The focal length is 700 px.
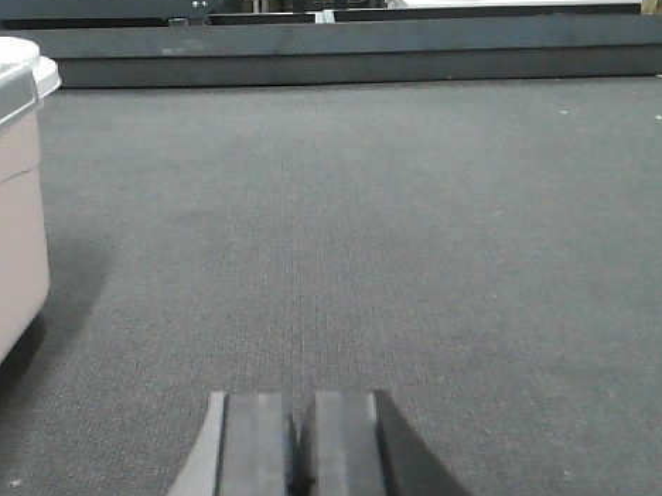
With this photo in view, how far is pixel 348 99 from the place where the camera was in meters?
0.884

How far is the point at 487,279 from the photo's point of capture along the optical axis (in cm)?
45.9

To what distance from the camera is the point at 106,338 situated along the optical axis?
400 millimetres

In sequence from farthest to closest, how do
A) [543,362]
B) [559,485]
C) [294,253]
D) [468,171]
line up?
[468,171] > [294,253] > [543,362] > [559,485]

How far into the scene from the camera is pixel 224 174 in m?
0.652

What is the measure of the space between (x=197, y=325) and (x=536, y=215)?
0.940 feet

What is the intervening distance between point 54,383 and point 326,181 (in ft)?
1.077

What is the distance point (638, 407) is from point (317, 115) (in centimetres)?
55.8

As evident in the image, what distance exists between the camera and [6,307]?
350 mm

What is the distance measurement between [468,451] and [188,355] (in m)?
0.158

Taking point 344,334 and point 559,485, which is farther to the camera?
point 344,334

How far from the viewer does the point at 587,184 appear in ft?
1.994

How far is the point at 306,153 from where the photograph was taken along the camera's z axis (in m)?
0.699

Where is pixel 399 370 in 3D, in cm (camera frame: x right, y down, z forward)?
(3.6, 6.5, 36.9)

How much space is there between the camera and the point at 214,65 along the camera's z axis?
95.2 cm

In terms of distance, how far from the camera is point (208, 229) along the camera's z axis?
53.8 centimetres

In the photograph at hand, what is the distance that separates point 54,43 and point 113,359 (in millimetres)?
701

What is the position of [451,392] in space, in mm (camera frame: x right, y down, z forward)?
(60, 72, 354)

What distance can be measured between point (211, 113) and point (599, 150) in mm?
439

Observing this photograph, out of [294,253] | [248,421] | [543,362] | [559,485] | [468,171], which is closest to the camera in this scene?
[248,421]

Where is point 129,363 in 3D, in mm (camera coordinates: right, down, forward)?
(-110, 64, 376)

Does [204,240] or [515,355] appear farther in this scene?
[204,240]
